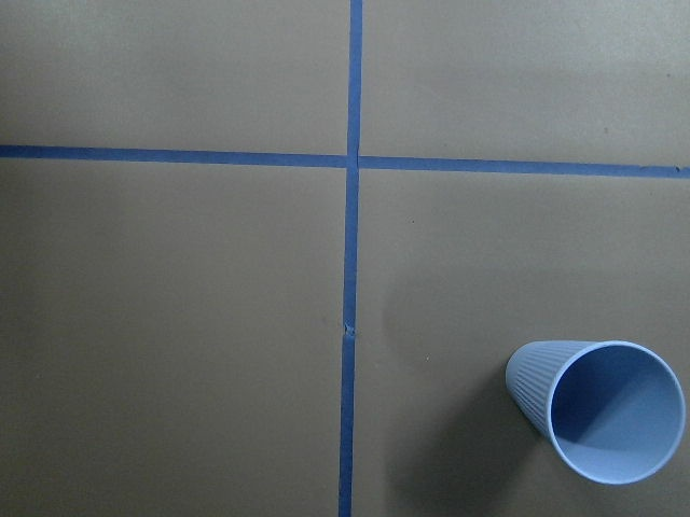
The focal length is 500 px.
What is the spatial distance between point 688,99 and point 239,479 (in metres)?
0.465

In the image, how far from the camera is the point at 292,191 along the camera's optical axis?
0.388 meters

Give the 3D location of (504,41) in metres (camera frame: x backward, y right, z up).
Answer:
(-0.399, 0.126, 0.175)

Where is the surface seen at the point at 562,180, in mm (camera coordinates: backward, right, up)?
(-397, 171, 64)

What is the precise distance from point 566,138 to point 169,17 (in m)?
0.326

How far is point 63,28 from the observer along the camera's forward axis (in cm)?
38.6

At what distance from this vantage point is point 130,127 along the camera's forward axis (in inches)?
15.17

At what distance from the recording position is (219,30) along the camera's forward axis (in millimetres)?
391

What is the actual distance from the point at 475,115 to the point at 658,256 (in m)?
0.183

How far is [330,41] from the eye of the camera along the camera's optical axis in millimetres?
394

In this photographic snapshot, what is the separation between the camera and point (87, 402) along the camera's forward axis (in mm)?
376

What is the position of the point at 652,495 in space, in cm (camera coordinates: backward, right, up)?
(-39.1, 24.1, -18.4)

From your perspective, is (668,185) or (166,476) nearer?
(166,476)

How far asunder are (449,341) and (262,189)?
7.35 inches

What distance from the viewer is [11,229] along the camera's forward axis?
1.243 ft

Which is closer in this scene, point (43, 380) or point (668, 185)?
point (43, 380)

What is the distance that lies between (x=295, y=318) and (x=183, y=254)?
3.87 inches

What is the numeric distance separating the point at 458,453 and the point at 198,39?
14.91 inches

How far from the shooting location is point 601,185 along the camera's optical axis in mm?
398

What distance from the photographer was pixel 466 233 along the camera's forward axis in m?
0.392
